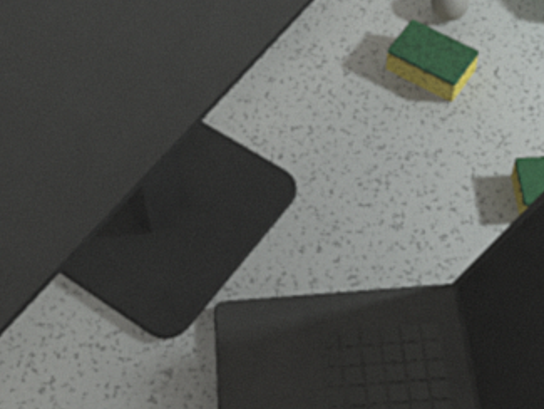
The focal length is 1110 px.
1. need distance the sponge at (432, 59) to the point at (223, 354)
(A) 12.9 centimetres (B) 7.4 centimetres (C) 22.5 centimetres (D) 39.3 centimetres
D
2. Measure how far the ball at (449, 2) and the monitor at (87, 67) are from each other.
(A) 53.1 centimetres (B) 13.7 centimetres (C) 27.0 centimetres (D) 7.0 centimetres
A
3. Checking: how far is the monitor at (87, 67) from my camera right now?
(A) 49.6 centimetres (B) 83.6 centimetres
B
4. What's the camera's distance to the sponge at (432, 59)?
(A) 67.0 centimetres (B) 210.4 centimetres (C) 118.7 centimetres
C
